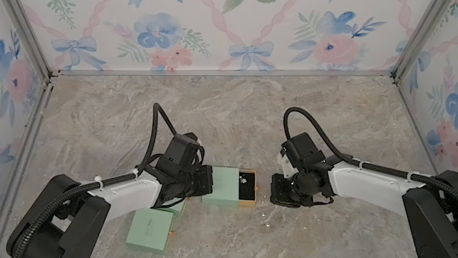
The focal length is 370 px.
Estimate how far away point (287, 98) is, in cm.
117.2
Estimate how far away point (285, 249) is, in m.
0.874
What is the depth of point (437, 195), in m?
0.528
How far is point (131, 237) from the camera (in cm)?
86.0
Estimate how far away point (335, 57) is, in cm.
123.0
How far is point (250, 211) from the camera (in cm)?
93.1
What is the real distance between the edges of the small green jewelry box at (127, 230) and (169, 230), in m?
0.099
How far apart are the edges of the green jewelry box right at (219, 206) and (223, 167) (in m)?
0.105
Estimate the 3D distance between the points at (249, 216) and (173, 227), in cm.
19.0
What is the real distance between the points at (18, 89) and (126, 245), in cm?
58.9
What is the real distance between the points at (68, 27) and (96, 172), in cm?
45.7
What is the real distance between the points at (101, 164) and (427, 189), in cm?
77.5
